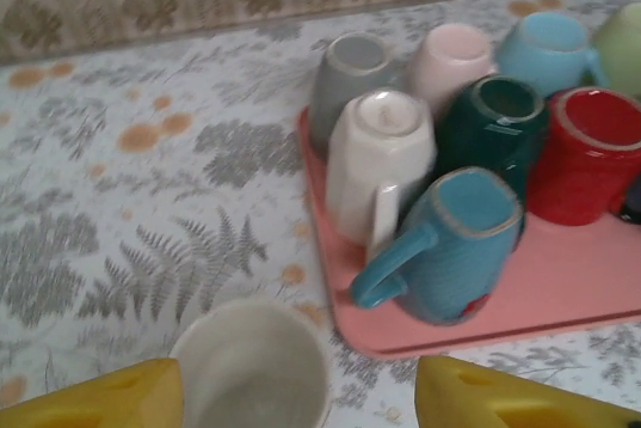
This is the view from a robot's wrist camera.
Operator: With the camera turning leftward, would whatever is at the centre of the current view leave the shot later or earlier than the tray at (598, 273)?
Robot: Later
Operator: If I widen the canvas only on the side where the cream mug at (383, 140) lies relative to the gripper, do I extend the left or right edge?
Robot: Right
